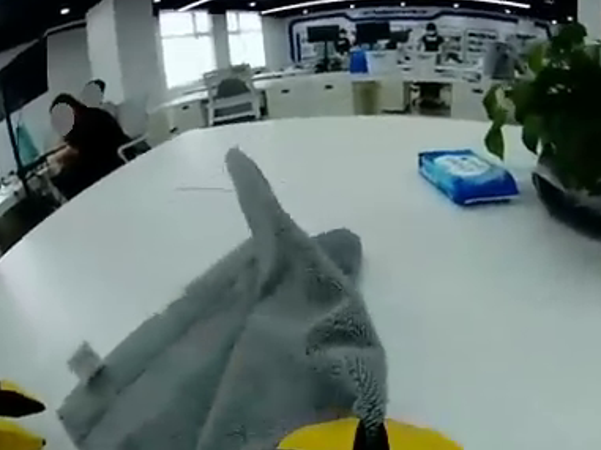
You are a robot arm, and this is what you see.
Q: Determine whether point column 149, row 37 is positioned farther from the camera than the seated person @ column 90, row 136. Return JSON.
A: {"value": true}
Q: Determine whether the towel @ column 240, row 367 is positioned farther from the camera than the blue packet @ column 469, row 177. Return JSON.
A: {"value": false}
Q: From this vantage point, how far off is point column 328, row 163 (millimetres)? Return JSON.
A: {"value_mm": 672}
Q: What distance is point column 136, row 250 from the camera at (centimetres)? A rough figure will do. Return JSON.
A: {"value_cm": 47}
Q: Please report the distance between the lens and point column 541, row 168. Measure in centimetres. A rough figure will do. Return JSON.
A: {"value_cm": 36}
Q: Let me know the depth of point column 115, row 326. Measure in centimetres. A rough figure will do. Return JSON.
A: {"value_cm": 33}
